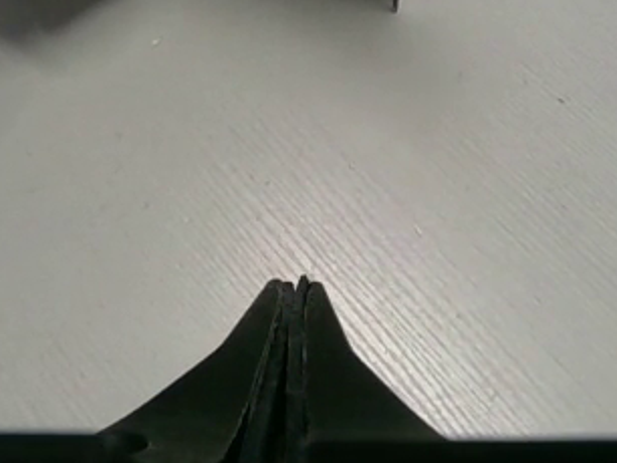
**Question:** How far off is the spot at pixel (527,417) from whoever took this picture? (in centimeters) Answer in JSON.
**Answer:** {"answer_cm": 34.5}

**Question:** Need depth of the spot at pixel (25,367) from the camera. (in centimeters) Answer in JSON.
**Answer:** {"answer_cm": 35.4}

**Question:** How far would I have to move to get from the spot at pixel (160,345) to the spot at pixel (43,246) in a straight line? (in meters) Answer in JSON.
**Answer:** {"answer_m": 0.074}

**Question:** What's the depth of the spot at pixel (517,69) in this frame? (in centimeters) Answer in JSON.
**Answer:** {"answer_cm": 40.2}

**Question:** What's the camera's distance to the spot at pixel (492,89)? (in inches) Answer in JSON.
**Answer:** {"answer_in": 15.7}

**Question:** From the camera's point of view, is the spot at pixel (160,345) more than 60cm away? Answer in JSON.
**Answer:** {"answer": false}

